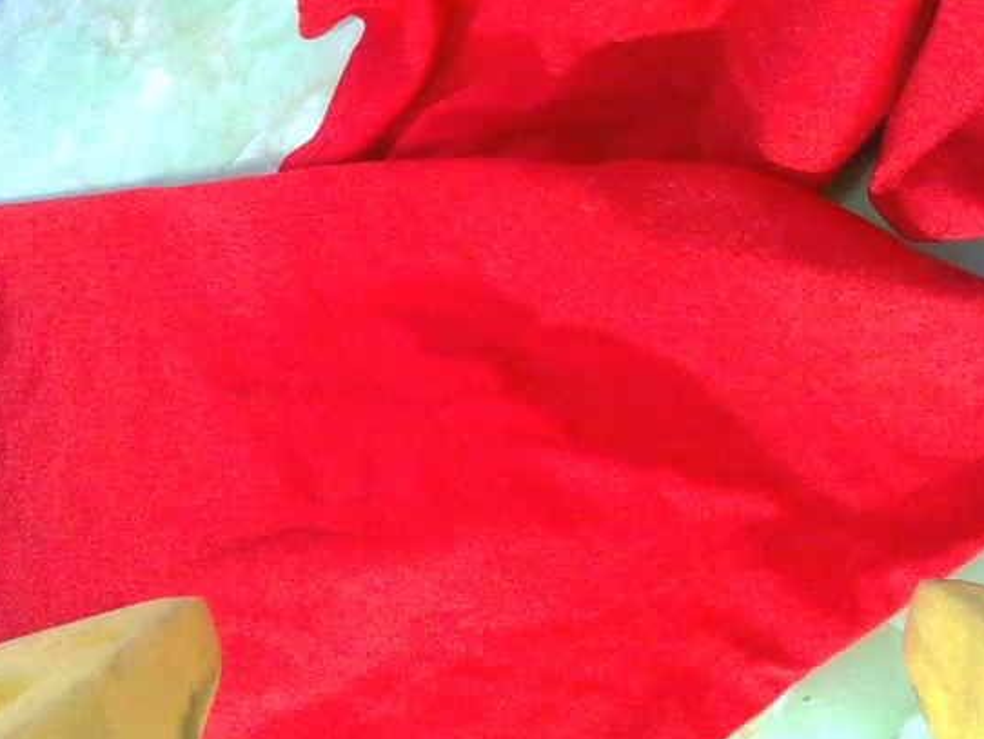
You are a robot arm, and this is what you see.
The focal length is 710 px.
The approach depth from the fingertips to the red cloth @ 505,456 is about 0.104 metres.
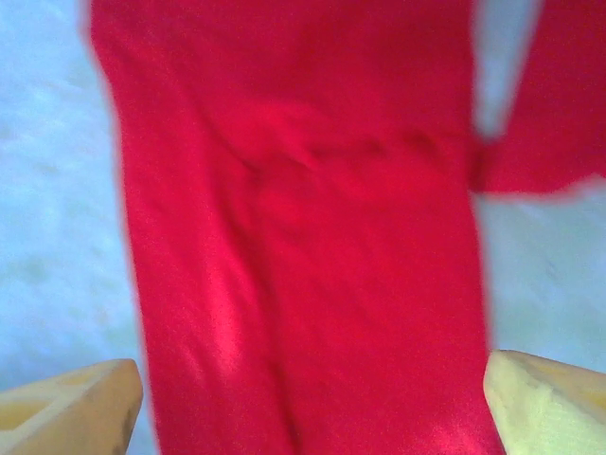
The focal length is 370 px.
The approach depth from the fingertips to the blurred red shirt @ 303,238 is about 0.138 metres.
